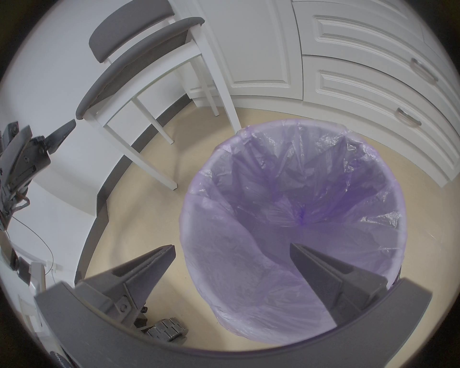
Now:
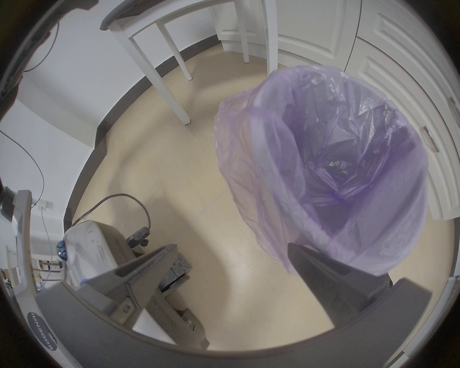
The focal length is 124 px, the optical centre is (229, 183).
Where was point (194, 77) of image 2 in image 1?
[175, 140]
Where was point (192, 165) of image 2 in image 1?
hidden
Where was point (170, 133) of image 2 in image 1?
[161, 199]
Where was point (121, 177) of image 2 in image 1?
[124, 243]
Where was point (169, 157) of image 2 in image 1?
[163, 223]
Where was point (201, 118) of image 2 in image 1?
[186, 181]
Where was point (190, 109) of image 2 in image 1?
[175, 173]
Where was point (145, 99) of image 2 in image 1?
[136, 165]
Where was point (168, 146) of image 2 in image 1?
[161, 213]
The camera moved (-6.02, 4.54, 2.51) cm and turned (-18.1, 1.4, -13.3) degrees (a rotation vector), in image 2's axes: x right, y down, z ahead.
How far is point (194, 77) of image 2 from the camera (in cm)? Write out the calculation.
Same point in image 1: (175, 140)
Lens distortion: too large to triangulate
Depth by eye: about 55.7 cm
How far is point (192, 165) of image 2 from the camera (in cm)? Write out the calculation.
Same point in image 1: hidden, so can't triangulate
Depth by eye: about 38.8 cm
